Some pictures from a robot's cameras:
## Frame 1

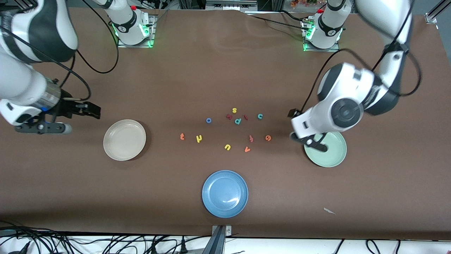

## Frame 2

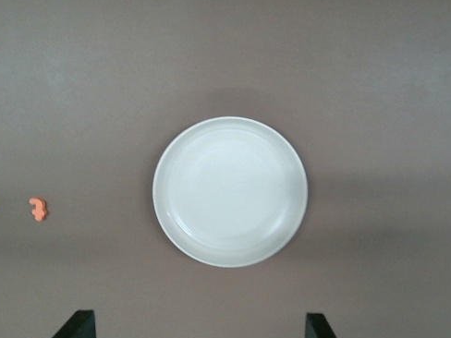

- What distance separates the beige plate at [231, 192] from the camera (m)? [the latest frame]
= 0.479
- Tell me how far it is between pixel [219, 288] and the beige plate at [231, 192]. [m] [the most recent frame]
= 0.142
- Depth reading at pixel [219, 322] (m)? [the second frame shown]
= 0.508
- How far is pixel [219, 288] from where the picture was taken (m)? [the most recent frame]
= 0.501
